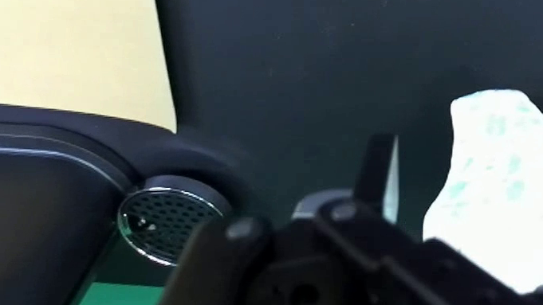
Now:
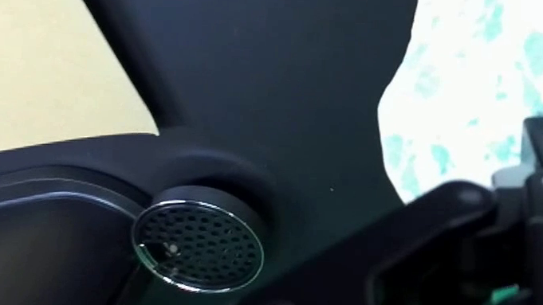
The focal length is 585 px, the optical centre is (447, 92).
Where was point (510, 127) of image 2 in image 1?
[510, 255]
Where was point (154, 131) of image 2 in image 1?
[172, 128]
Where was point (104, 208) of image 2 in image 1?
[97, 175]
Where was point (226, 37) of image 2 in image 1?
[262, 73]
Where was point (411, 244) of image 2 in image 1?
on the gripper
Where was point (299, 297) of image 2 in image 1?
on the gripper
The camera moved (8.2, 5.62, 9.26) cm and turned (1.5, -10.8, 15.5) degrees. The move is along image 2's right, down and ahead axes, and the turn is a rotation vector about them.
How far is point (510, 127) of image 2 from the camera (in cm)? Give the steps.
In image 1: (510, 255)
Lens distortion: small
Without the rotation = (510, 255) rotated by (-1.5, 10.8, -15.5) degrees = (671, 240)
Shift in x = 671 - 510 = 161 px
Pixels from centre = 671 - 447 = 224 px
Depth = (focal length × move right - pixels from centre × move ahead) / shift = (585 × 8.2 - 224 × 9.26) / 161 = (4797 - 2074.24) / 161 = 2722.76 / 161 = 16.9 cm
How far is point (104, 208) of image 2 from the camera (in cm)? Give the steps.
In image 1: (97, 175)
Lens distortion: small
Without the rotation = (97, 175) rotated by (-1.5, 10.8, -15.5) degrees = (263, 253)
Shift in x = 263 - 104 = 159 px
Pixels from centre = 263 - 447 = -184 px
Depth = (focal length × move right - pixels from centre × move ahead) / shift = (585 × 8.2 - (-184) × 9.26) / 159 = (4797 - (-1703.84)) / 159 = 6500.84 / 159 = 40.9 cm
